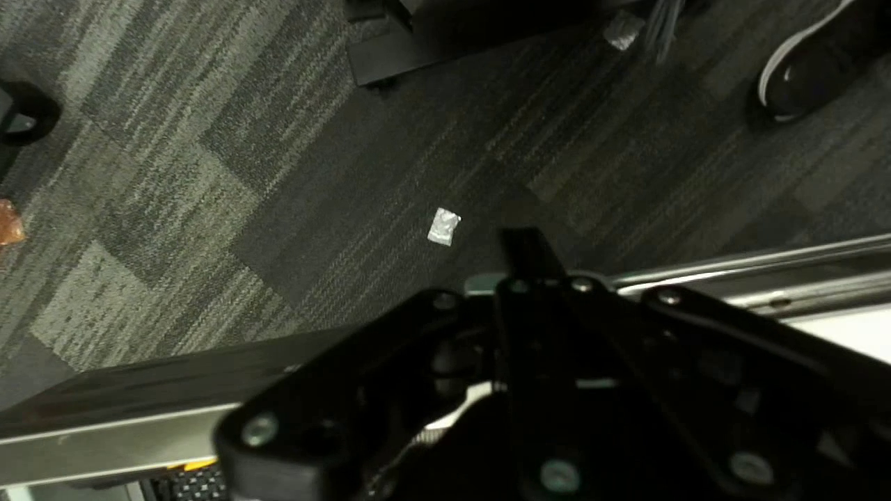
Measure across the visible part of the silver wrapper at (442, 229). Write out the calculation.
Real size ≈ 7.1 cm
Edges: (437, 243), (450, 210)
Size in pixels = √((450 - 437)² + (243 - 210)²) = 35 px
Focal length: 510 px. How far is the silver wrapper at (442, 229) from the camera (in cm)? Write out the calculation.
Depth = focal length · real size / size in pixels = 510 · 7.1 / 35 = 103.5 cm
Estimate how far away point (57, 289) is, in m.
1.210
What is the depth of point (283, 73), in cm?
103.1
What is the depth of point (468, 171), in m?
0.997
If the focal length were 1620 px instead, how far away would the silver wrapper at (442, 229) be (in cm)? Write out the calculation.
Depth = focal length · real size / size in pixels = 1620 · 7.1 / 35 = 328.6 cm
